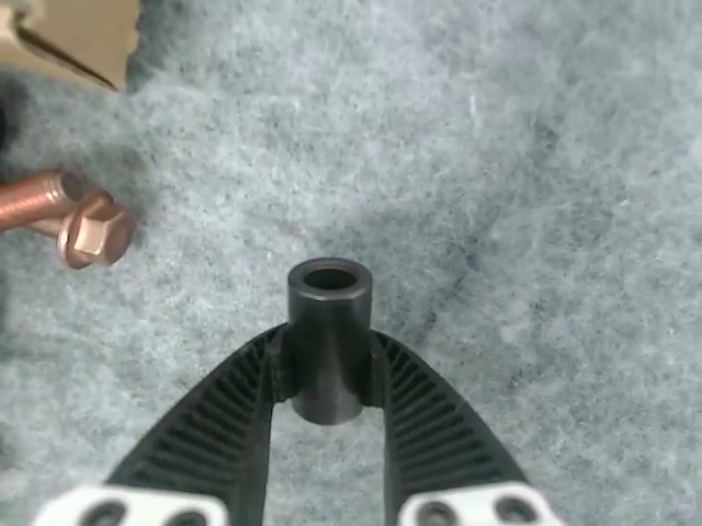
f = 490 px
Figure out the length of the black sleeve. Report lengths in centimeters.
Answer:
4.1 cm
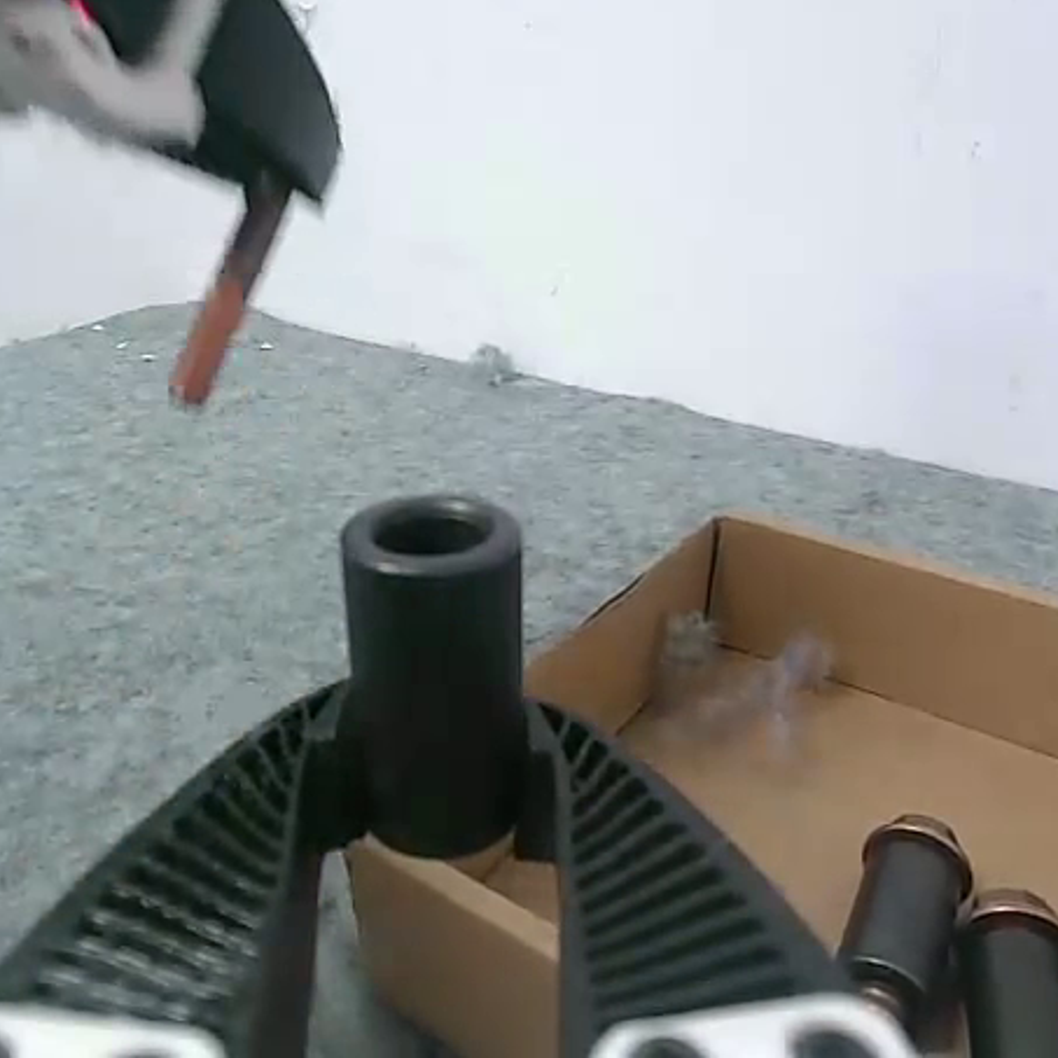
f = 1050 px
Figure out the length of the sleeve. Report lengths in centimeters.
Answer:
4.0 cm
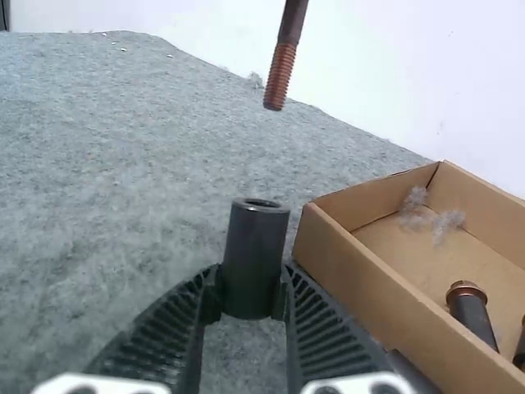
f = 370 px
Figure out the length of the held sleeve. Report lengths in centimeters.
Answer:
4.0 cm
